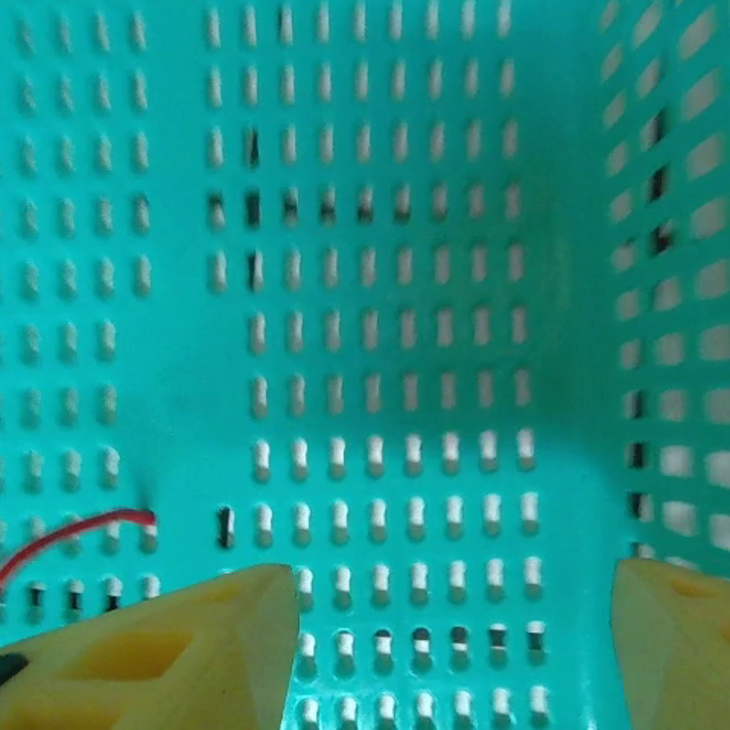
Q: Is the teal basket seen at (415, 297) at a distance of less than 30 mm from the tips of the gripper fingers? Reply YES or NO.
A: NO
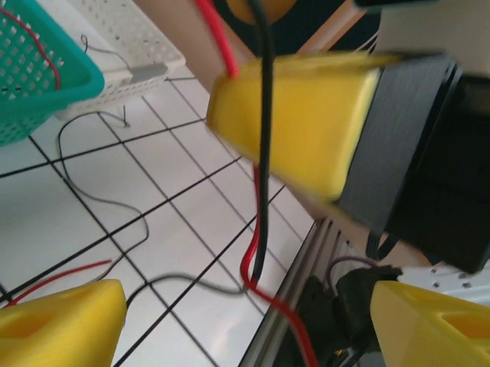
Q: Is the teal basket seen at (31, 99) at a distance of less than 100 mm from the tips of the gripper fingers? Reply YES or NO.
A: NO
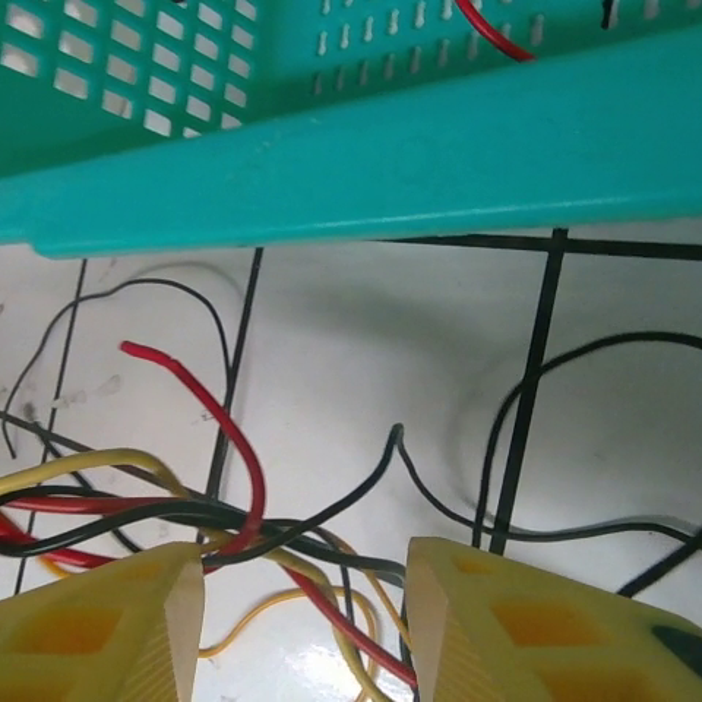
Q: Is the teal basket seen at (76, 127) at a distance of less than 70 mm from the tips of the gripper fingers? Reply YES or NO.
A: NO
